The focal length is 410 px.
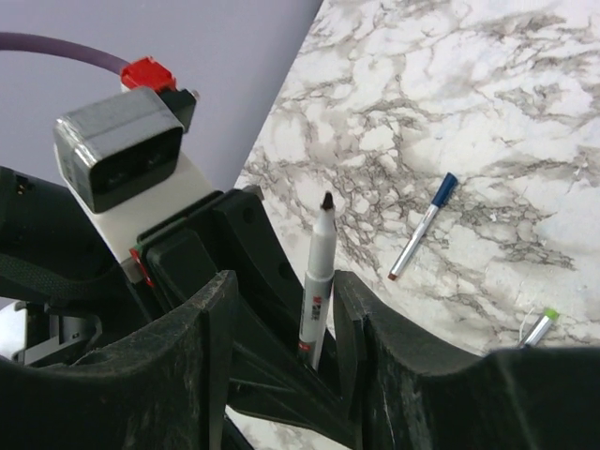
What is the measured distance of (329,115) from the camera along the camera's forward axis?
64.3 centimetres

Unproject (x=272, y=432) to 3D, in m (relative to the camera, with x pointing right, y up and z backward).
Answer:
(-0.036, -0.273, -0.530)

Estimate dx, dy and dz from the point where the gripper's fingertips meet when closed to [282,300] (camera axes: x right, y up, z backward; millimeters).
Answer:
(-3, -16, -41)

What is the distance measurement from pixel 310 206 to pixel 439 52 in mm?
273

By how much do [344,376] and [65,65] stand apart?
2.053ft

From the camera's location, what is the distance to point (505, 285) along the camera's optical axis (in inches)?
15.71

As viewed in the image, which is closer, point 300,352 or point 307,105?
point 300,352

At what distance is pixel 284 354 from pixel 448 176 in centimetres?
35.4

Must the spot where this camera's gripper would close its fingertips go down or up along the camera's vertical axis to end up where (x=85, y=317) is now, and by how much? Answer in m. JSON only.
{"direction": "down", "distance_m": 0.039}

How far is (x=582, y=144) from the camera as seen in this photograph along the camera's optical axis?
0.391 meters

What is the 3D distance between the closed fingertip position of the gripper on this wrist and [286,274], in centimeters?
4.9

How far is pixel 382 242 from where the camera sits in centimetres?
50.8

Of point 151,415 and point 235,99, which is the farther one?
point 235,99

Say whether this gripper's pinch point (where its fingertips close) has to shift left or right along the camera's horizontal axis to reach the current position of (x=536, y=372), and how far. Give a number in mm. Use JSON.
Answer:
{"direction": "right", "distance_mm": 24}

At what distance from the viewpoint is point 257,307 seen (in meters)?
0.199

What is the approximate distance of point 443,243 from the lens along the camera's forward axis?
0.455 metres

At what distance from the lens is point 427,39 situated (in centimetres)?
55.8

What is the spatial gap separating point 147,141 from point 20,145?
1.754ft

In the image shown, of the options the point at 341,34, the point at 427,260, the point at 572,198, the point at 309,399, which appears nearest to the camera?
the point at 309,399

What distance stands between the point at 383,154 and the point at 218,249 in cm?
40.0

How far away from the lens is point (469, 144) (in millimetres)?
471

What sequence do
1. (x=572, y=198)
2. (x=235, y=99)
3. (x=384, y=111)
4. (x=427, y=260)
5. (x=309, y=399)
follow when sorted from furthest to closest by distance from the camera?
1. (x=235, y=99)
2. (x=384, y=111)
3. (x=427, y=260)
4. (x=572, y=198)
5. (x=309, y=399)

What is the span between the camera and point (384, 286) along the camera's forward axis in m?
0.487

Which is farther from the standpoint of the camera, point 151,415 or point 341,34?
point 341,34

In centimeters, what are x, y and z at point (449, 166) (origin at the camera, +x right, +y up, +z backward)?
(17.7, 6.9, -47.9)

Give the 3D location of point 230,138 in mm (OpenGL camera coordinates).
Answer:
(-132, 163, -770)

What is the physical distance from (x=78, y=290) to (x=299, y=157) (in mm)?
476
